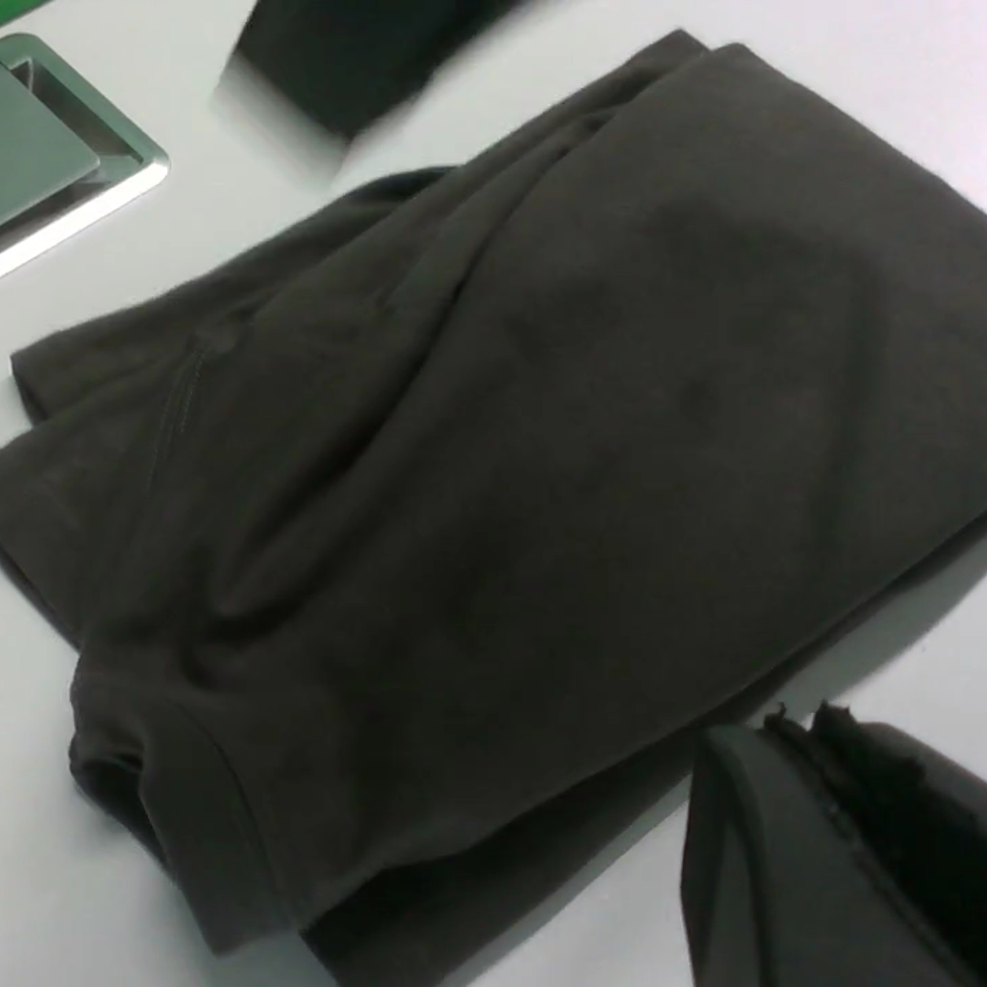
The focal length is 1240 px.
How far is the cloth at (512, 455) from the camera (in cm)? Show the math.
Actual size ≈ 34.1 cm
Edges: (79, 778), (909, 160)
Size in the image = √((909 - 79)² + (778 - 160)²) = 1035 px
Distance from the camera = focal length · actual size / size in the image = 1240 · 34.1 / 1035 = 40.9 cm
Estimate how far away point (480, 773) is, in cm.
35.2
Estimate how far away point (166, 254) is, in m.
0.479
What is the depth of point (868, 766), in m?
0.105
